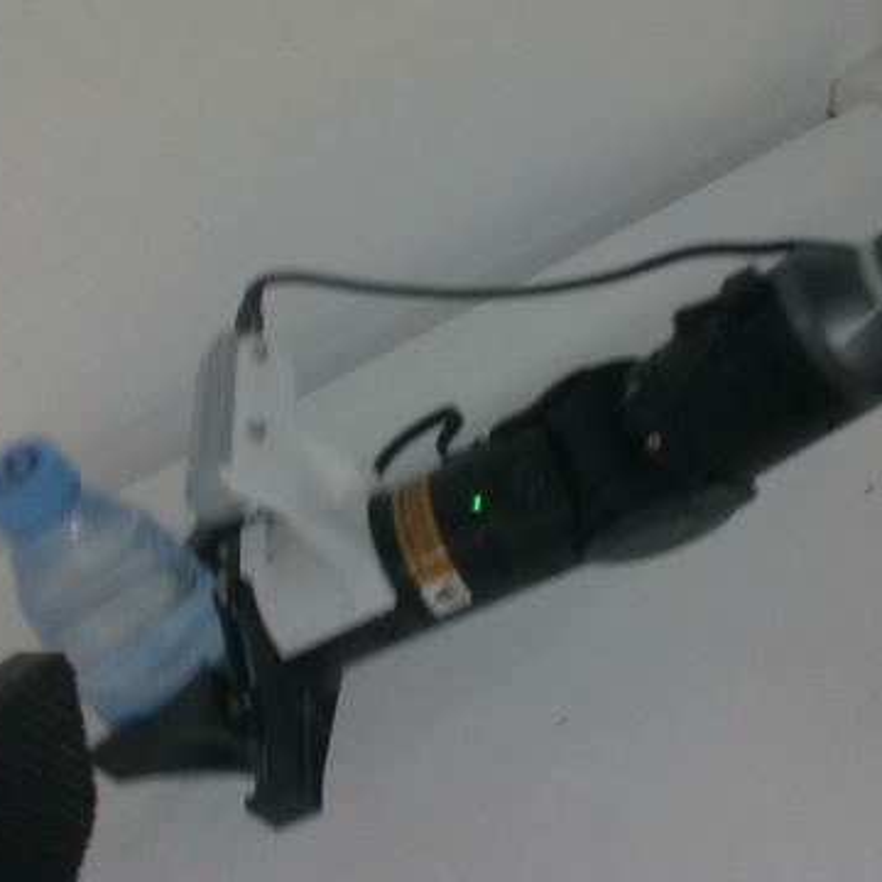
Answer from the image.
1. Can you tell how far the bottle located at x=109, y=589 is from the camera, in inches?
Maybe 14.7 in.
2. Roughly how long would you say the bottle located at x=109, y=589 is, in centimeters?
Somewhere around 10.3 cm.
